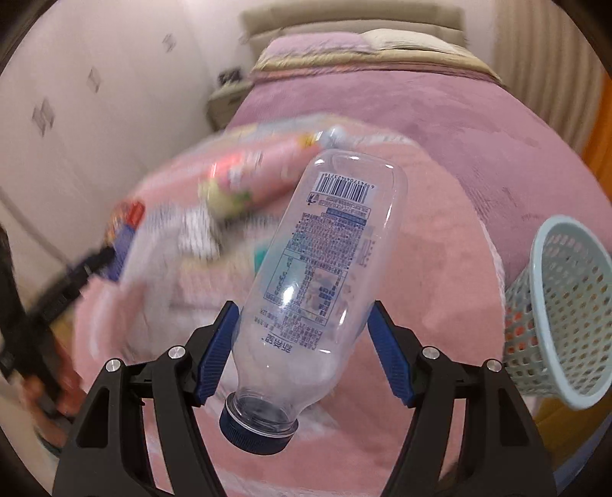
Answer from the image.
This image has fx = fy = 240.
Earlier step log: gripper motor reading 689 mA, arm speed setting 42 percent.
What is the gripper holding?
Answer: It is holding a clear, empty plastic bottle with a dark cap between its blue-padded fingers.
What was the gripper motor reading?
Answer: 689 mA
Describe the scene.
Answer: A gripper holds up a bottle over a pink-covered table with several items on it, including another bottle lying on its side. Behind the table is a bed with a pink-purple cover and a padded headboard. A light blue basket with holes stands on the right, and another black gripper is partly visible on the left.
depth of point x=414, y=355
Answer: The depth is 7.3 centimetres.
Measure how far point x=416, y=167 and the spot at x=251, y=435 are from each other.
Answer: Looks like 29.3 centimetres.
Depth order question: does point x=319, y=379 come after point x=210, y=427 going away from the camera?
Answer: Nope
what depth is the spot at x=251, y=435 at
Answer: Approximately 8.0 centimetres.
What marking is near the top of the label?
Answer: There is a barcode with dark vertical lines on a white background.
